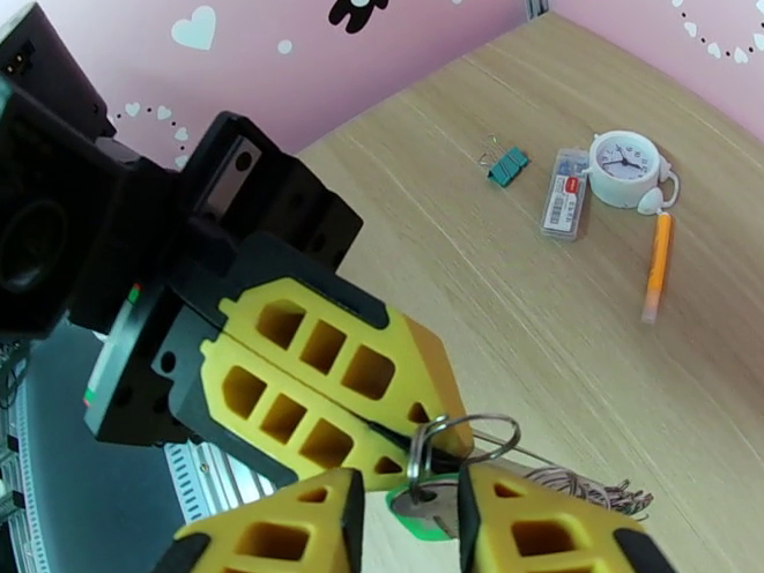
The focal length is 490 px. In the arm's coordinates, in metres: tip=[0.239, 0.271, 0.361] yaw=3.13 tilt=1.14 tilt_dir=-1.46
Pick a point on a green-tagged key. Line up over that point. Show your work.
Green-tagged key: at (427, 515)
Going straight down, the gripper lands at: (419, 488)
Offset right in the image: about -0.003 m
Offset up in the image: about -0.004 m
Image right, in the arm's axes = (cos(yaw), sin(yaw)) = (cos(3.13), sin(3.13)) = (-1.000, 0.012)
Image up, in the arm's axes = (-sin(yaw), cos(yaw)) = (-0.012, -1.000)
Move = offset right * image right + offset up * image up = -0.003 * (-1.000, 0.012) + (-0.004) * (-0.012, -1.000) = (0.003, 0.004) m
Target = tip + move = (0.239, 0.271) + (0.003, 0.004) = (0.242, 0.275) m
Distance to move = sqrt(0.003^2 + 0.004^2) = 0.005 m
Lined up to begin with (within 0.02 m)? 0.005 < 0.02, so yes
